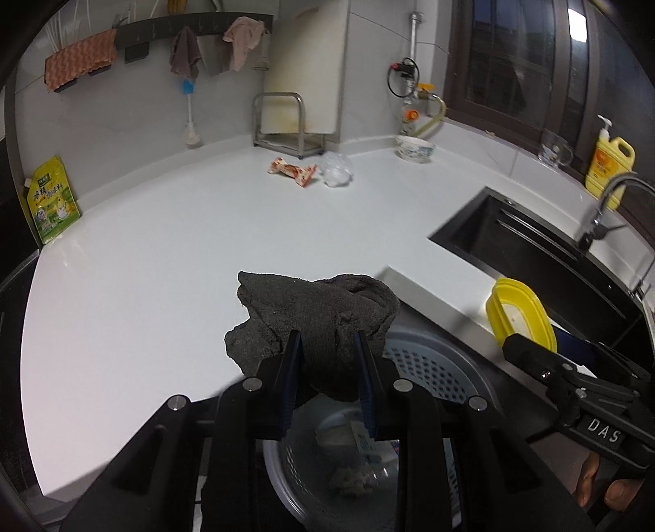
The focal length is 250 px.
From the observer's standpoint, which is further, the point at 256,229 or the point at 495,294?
the point at 256,229

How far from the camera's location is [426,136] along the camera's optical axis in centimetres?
68.8

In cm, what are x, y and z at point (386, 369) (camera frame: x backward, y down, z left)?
(-8.7, 3.6, -2.2)

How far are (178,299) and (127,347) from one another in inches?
2.99

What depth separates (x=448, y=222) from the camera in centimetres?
38.3

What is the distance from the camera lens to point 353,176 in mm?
496

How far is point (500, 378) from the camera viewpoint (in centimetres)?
23.6

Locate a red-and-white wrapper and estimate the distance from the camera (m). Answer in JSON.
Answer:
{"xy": [292, 169], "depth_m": 0.440}

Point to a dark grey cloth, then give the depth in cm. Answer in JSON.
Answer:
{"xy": [315, 315], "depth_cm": 14.2}

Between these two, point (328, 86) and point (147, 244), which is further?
point (328, 86)

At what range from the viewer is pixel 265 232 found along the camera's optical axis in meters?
0.321

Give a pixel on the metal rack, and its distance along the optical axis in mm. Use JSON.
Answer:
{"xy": [283, 126], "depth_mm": 557}

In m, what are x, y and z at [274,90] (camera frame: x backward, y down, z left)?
(-0.528, -0.491, 0.141)

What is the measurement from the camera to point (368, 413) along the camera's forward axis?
0.073 m

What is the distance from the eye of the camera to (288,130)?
54.7 cm

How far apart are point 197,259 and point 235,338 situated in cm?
17.5

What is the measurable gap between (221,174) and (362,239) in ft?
1.189

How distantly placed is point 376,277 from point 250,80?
65.8 centimetres

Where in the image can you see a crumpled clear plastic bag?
(335, 169)

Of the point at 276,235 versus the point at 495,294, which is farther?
the point at 276,235

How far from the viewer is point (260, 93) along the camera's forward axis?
1.738ft

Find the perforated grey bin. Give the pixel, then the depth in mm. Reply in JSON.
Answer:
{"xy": [430, 364], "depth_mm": 305}

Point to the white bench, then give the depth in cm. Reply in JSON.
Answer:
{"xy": [163, 253], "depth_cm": 27.7}
